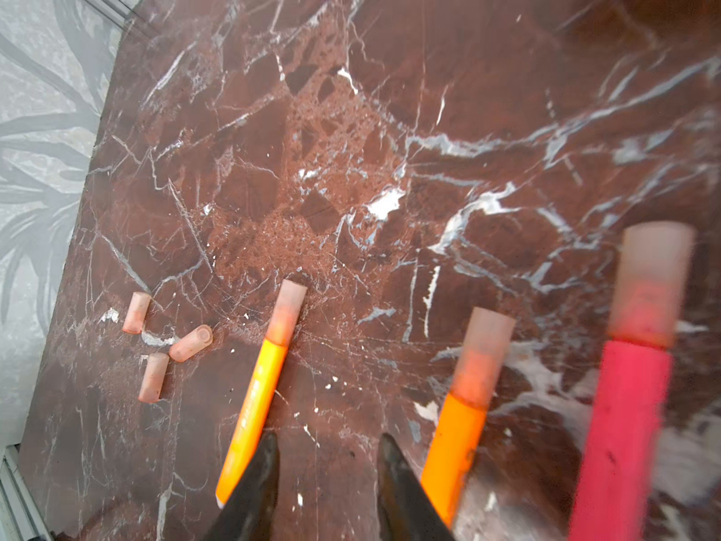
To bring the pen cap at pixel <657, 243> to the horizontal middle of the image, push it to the left.
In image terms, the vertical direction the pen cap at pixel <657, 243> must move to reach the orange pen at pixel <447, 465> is down.
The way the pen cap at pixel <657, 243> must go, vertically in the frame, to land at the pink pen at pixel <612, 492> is down.
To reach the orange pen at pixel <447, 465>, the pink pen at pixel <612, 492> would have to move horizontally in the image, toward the left.
